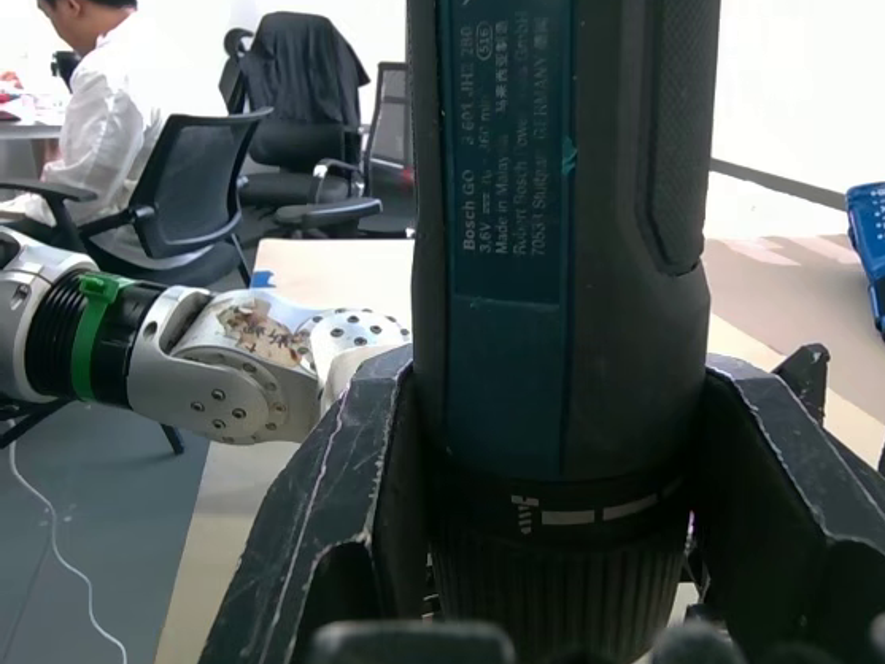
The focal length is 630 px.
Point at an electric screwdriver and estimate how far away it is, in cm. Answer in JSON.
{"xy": [563, 30], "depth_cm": 5.8}
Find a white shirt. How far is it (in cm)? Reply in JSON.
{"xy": [132, 81], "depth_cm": 133.9}
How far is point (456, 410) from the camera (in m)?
0.073
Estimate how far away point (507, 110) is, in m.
0.062
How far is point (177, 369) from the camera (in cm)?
24.7
